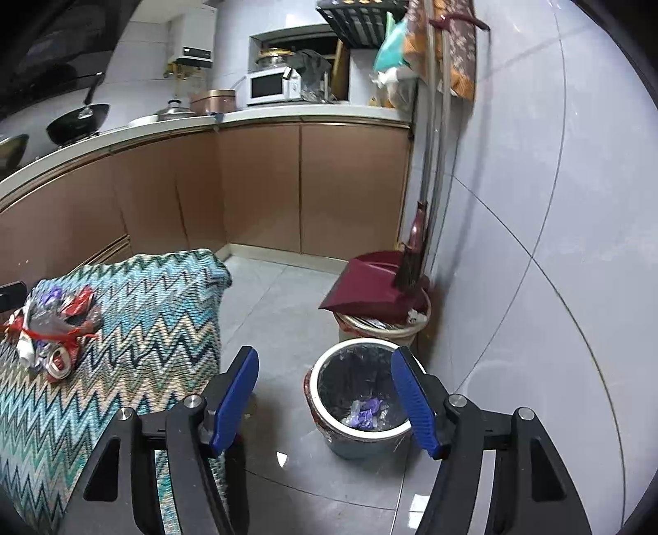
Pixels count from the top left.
Q: What's the camera's distance to the spot at (167, 116)? [mm]
A: Around 960 mm.
Q: Identify the one closer to the camera: the spot at (479, 171) or the spot at (447, 325).
A: The spot at (479, 171).
Q: What distance is the white-rimmed bin at (362, 403) from the camera at? [mm]
A: It's about 613 mm away.
Q: Out of the spot at (243, 473) and the spot at (160, 177), which one is the farther away?
A: The spot at (160, 177) is the more distant one.
Q: Tell which is farther away: the spot at (332, 305) or the spot at (347, 208).
A: It's the spot at (347, 208).
Q: Estimate the true distance between the spot at (479, 171) and the white-rimmed bin at (362, 403). [mm]
A: About 636 mm apart.
